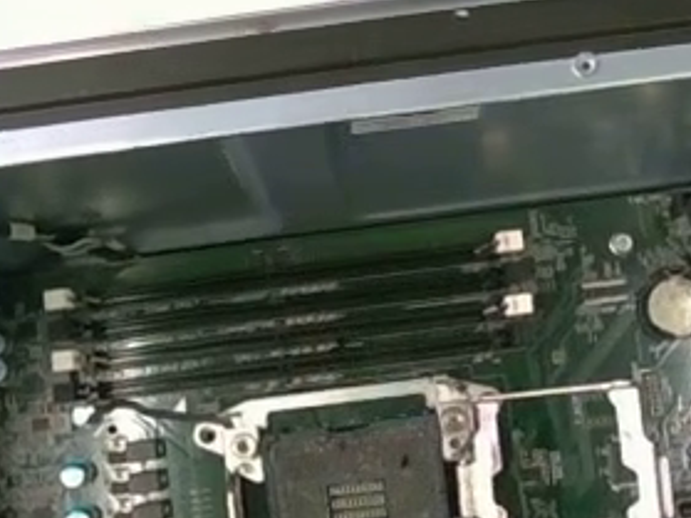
Query: how far away is pixel (357, 323) from the camera in this shot
Result: Close to 0.329 m.
Query: What's the z-distance of the cpu cover at (568, 489) from the camera?
Result: Looks like 0.320 m.
Query: How much farther off is pixel (662, 174) than pixel (627, 83)?
Result: by 0.129 m
